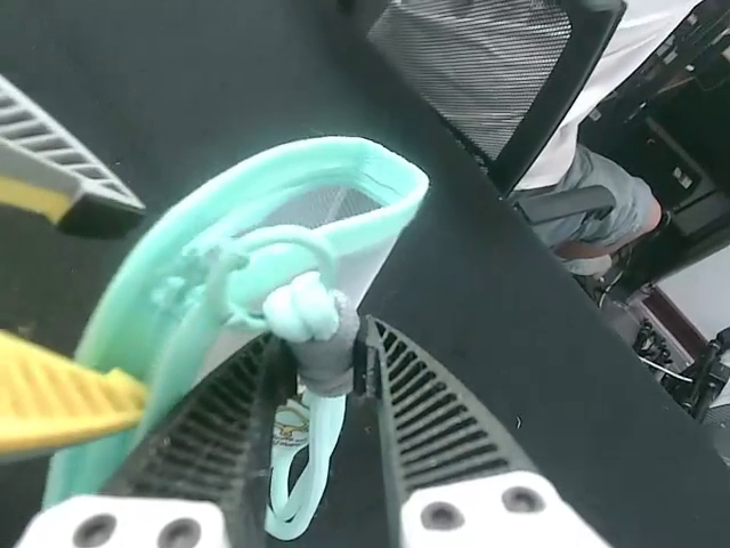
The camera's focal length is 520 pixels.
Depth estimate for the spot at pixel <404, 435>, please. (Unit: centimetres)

8.9 cm

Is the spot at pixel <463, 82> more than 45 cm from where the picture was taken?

yep

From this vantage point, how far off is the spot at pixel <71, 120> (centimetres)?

36.4 cm

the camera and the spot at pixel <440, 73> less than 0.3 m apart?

nope

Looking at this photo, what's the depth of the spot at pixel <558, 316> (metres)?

0.459 m

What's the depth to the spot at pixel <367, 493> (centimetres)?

31.6 cm

